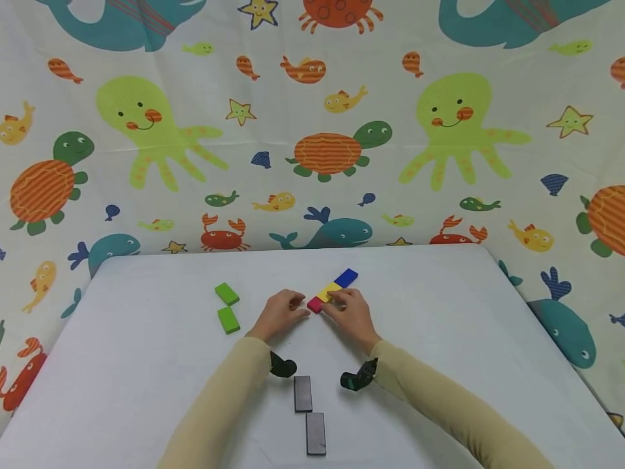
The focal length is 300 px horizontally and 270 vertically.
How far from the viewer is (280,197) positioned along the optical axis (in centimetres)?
77.1

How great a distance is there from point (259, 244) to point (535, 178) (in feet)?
2.16

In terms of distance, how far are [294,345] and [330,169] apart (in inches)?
17.24

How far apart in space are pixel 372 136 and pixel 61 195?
0.66 m

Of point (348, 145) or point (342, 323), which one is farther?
point (348, 145)

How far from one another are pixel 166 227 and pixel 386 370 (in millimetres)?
633

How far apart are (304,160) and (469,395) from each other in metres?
0.56

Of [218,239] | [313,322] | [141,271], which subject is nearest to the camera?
[313,322]

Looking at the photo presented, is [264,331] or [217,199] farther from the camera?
[217,199]

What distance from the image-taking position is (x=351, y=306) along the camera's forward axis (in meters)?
0.61

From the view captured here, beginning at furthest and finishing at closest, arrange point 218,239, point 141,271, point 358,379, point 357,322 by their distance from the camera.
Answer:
point 218,239 > point 141,271 > point 357,322 > point 358,379

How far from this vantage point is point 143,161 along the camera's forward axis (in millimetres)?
651

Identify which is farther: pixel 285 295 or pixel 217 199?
pixel 217 199

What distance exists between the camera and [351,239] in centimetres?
87.1

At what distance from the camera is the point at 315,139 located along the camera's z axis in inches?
26.55

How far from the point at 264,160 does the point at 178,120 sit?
0.20m

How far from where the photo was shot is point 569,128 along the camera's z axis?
22.94 inches

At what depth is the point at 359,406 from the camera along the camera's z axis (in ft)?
1.74

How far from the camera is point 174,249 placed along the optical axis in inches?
32.60

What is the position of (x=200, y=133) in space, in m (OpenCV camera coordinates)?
(-0.241, -0.241, 0.640)

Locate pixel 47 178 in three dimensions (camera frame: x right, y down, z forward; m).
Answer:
(-0.515, -0.121, 0.552)

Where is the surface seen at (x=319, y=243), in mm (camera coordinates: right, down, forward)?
(20, 29, 877)

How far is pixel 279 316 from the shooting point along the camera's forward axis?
575 mm
